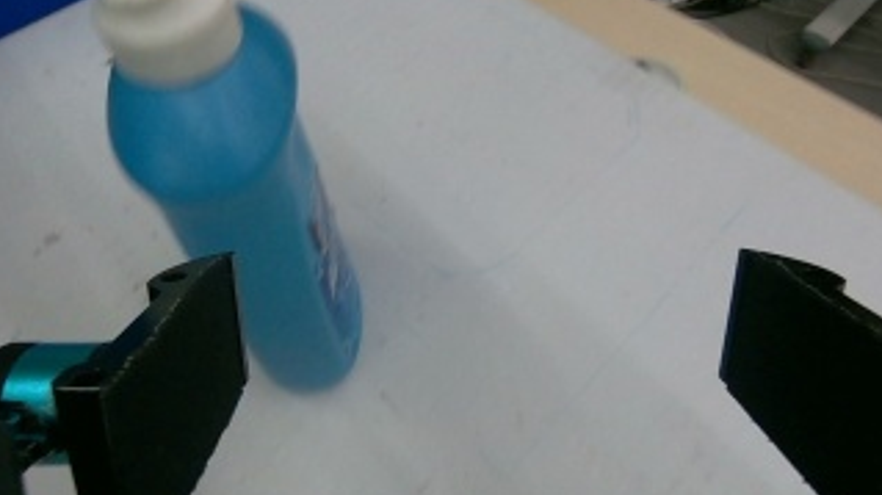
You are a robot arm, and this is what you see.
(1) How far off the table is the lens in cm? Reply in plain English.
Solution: The camera is at 27.3 cm.
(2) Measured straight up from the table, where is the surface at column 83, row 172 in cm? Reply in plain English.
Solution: Its height is 0.0 cm.
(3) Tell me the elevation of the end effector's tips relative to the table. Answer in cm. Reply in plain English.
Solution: The drop is 17.4 cm.
